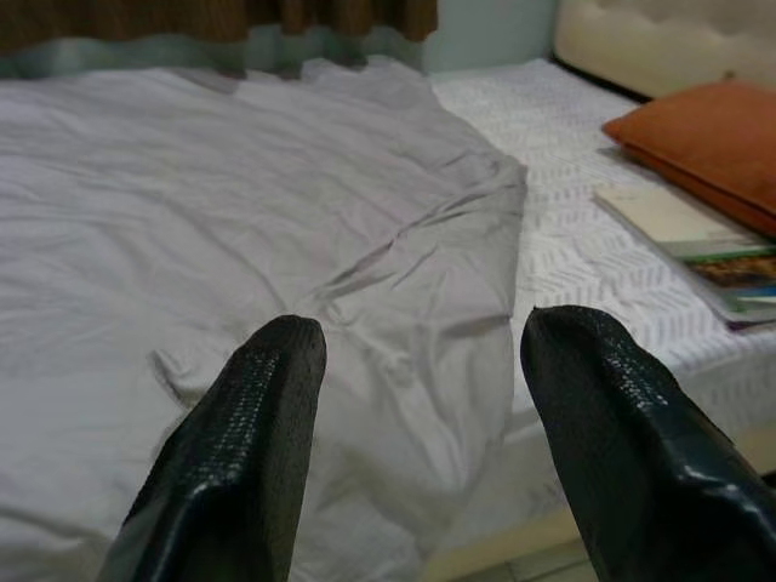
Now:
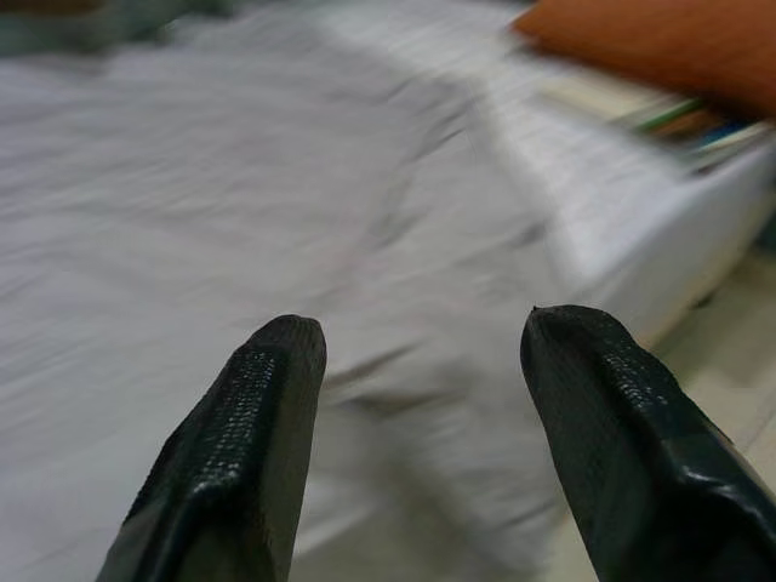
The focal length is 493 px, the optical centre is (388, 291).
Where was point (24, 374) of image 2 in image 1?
[18, 308]
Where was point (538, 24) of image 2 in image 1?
[627, 130]
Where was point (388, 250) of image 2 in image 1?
[328, 300]
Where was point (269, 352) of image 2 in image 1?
on the gripper
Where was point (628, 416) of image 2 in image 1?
on the gripper
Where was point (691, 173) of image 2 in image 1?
[722, 325]
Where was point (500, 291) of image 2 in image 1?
[402, 371]
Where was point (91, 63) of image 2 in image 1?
[227, 82]
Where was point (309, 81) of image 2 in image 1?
[388, 136]
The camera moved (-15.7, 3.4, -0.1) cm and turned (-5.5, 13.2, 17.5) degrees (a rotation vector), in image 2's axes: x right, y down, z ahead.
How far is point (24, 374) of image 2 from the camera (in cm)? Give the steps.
In image 1: (18, 308)
Lens distortion: small
Without the rotation = (18, 308) rotated by (5.5, -13.2, -17.5) degrees = (-171, 415)
Disparity in x = -171 - 24 = -195 px
Pixels from centre = -171 - 388 = -559 px
Depth = (focal length * move right - pixels from centre * move ahead) / disparity = (493 * (-15.7) - (-559) * (-0.1)) / (-195) = (-7740.1 - 55.9) / (-195) = -7796 / (-195) = 40.0 cm
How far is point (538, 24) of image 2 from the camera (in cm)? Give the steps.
In image 1: (627, 130)
Lens distortion: small
Without the rotation = (627, 130) rotated by (5.5, -13.2, -17.5) degrees = (444, 43)
Disparity in x = 444 - 538 = -94 px
Pixels from centre = 444 - 388 = 56 px
Depth = (focal length * move right - pixels from centre * move ahead) / disparity = (493 * (-15.7) - 56 * (-0.1)) / (-94) = (-7740.1 - (-5.6)) / (-94) = -7734.5 / (-94) = 82.3 cm
